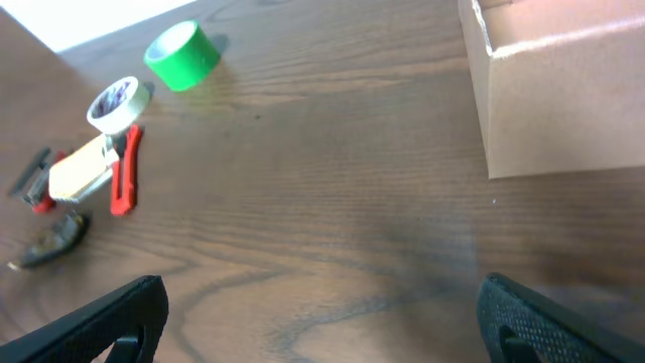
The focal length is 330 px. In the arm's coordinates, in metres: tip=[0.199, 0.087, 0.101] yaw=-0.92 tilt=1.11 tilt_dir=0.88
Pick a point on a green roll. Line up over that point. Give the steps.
Green roll: pixel (182, 55)
Spot straight below the gripper: (402, 356)
Error right in the image ≈ -0.220 m
Error up in the image ≈ 0.342 m
Image right, in the arm's axes = (cos(yaw), sin(yaw)) = (cos(-0.92), sin(-0.92)) = (0.606, -0.796)
Image up, in the arm's axes = (-sin(yaw), cos(yaw)) = (0.796, 0.606)
Move = error right × image right + error up × image up = -0.220 × (0.606, -0.796) + 0.342 × (0.796, 0.606) = (0.139, 0.382) m
New position = tip + move = (0.199, 0.087) + (0.139, 0.382) = (0.338, 0.469) m
Distance to move = √(0.139² + 0.382²) = 0.407 m
Lined up before the move (within 0.02 m)? 0.407 ≥ 0.02, so no
